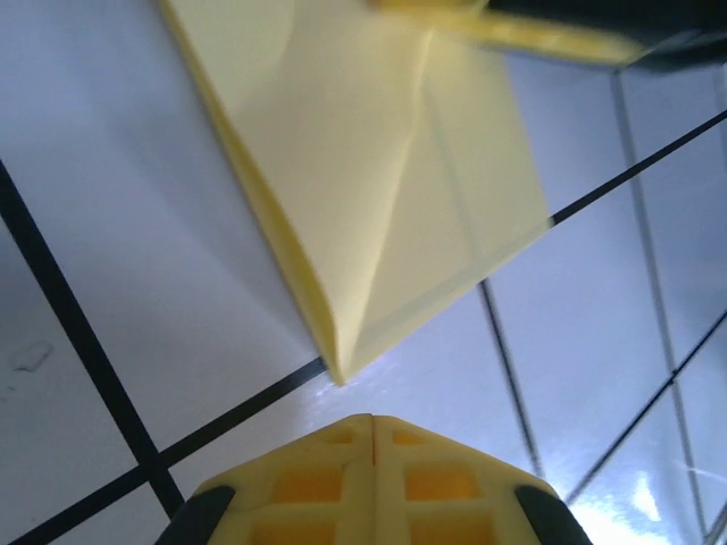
The camera's distance to the spot at x=435, y=323 comes out to 12.8cm.
The distance between the lens and the spot at x=151, y=102 is 8.7cm.
The estimated depth of the spot at x=551, y=243 from the camera is 15.6cm.
